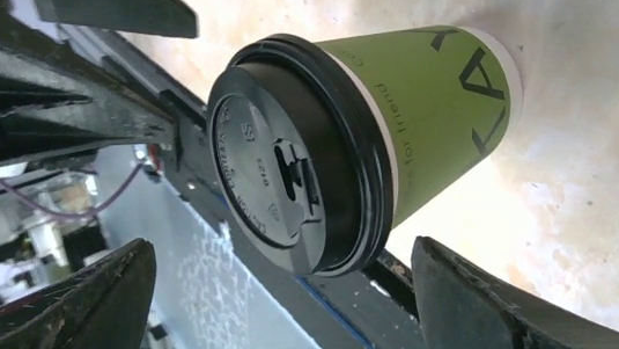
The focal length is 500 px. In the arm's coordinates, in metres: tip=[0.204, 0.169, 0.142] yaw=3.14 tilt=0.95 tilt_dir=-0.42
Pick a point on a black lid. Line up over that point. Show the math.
Black lid: pixel (301, 155)
Going straight down, the gripper lands at: (320, 227)
Offset right in the image ~ -0.010 m
Offset up in the image ~ 0.021 m
Image right, in the arm's axes = (cos(yaw), sin(yaw)) = (cos(3.14), sin(3.14)) = (-1.000, 0.002)
Image up, in the arm's axes = (-sin(yaw), cos(yaw)) = (-0.002, -1.000)
Move = offset right * image right + offset up * image up = -0.010 * (-1.000, 0.002) + 0.021 * (-0.002, -1.000) = (0.010, -0.021) m
Goal = tip + move = (0.204, 0.169) + (0.010, -0.021) = (0.214, 0.148) m
Length of the move = sqrt(0.010**2 + (-0.021)**2) = 0.023 m
Lined up before the move (within 0.02 m)? 0.023 >= 0.02, so no
